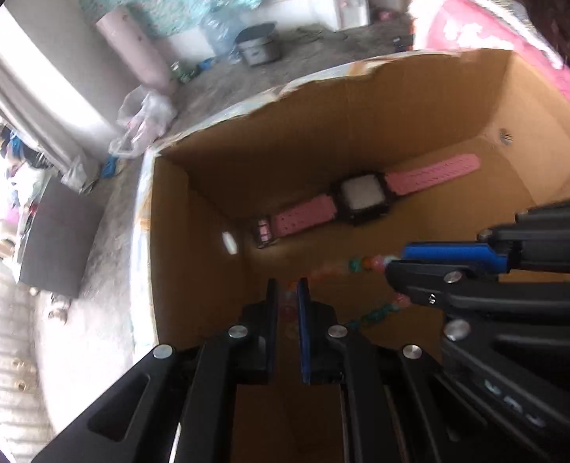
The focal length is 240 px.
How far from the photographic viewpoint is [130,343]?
0.766m

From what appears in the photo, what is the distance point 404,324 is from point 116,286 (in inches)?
44.44

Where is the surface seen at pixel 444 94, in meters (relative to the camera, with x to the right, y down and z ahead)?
(0.140, -0.121, 0.155)

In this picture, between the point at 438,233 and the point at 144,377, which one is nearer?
the point at 144,377

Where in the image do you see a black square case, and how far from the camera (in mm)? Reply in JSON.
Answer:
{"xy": [363, 196], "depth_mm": 204}

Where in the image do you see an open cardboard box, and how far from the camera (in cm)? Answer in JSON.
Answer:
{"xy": [325, 133], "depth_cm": 17.1}

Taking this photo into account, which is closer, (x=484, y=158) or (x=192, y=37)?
(x=484, y=158)

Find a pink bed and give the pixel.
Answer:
(483, 23)

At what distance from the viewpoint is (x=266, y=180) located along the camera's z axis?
0.656ft

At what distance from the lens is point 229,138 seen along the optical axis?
156mm

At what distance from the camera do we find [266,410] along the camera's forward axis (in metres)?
0.146

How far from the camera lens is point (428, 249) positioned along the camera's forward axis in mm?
120

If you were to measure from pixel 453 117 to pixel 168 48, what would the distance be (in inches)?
72.88

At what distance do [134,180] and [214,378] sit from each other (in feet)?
4.446

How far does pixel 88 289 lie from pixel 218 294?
4.202 feet

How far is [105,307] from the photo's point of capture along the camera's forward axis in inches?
34.03

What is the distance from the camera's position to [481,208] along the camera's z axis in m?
0.181

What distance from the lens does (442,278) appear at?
99 millimetres

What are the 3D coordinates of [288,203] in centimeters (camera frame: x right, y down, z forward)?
(0.4, -2.8, 23.5)

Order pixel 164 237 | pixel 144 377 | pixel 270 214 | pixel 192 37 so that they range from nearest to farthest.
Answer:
pixel 144 377, pixel 164 237, pixel 270 214, pixel 192 37
